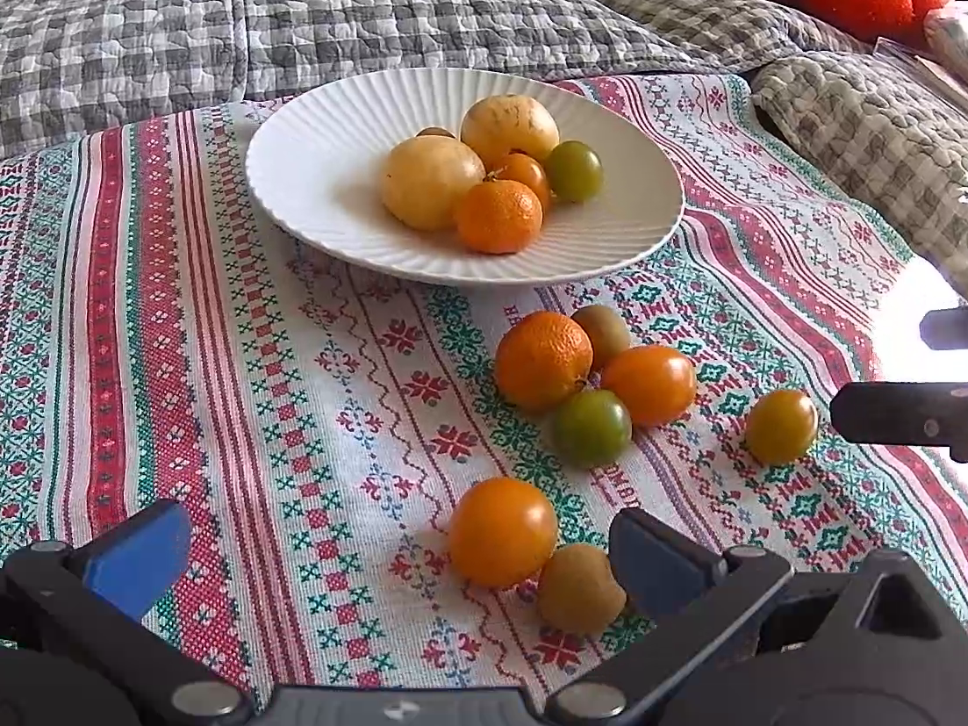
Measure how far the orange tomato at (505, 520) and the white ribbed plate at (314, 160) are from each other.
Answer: about 8.3 inches
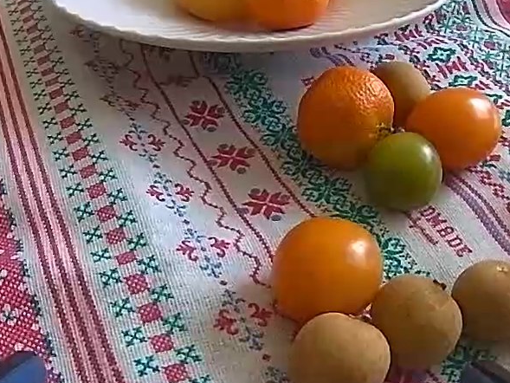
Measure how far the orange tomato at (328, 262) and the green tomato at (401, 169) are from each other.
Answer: about 2.1 inches
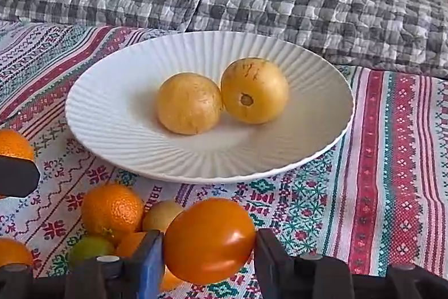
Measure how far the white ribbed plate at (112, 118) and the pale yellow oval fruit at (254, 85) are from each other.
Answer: about 4.2 inches
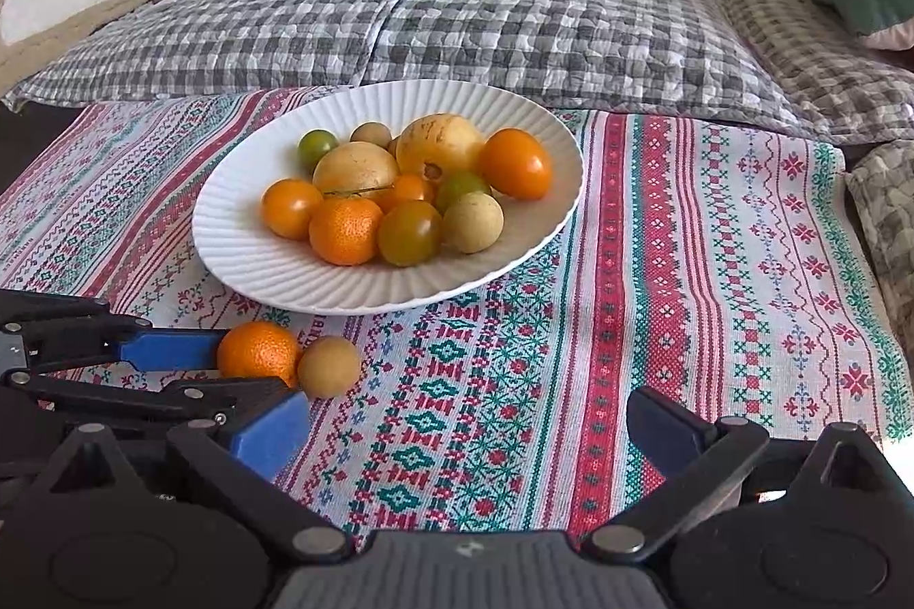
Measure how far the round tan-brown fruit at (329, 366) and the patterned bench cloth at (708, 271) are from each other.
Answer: about 7.4 inches
